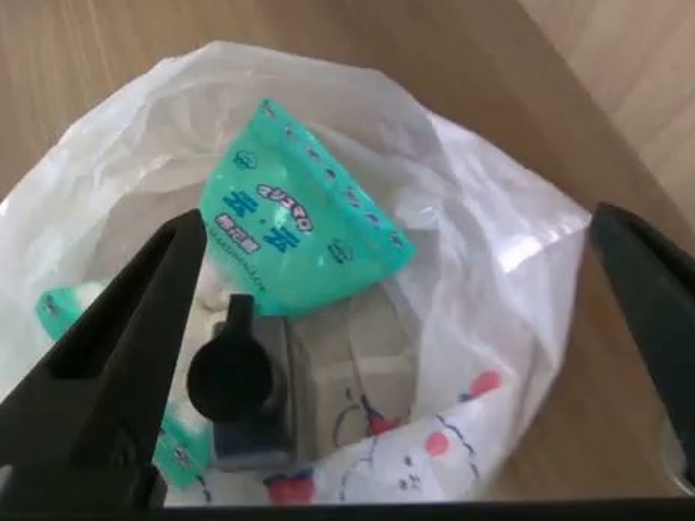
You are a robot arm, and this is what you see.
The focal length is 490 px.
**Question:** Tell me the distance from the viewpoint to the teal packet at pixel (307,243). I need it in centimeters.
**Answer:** 29.6 cm

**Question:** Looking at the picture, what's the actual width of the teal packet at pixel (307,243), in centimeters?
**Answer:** 11.4 cm

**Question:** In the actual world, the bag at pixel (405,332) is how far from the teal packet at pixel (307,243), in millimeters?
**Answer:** 81 mm

